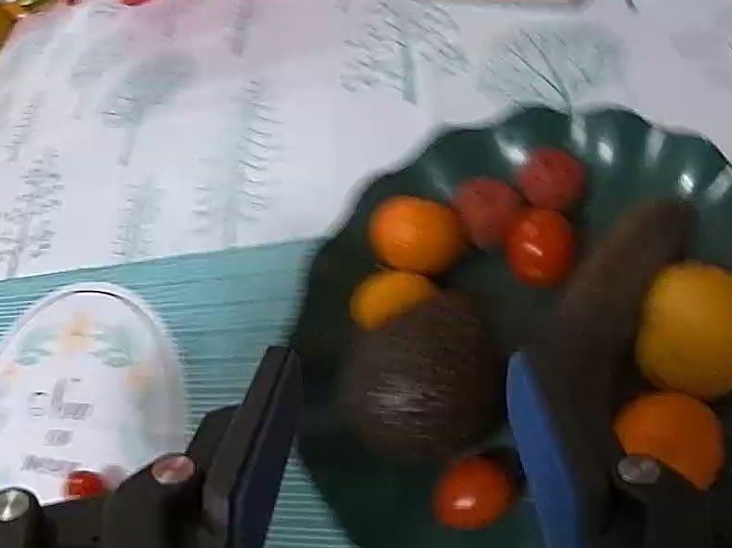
**Question:** If this photo were flipped horizontally, which side of the dark banana would the avocado appear on, left or right?
**Answer:** right

**Question:** If the gripper were lined up over the dark banana but meant to reach the avocado, which way should it shift in the image, left or right?
**Answer:** left

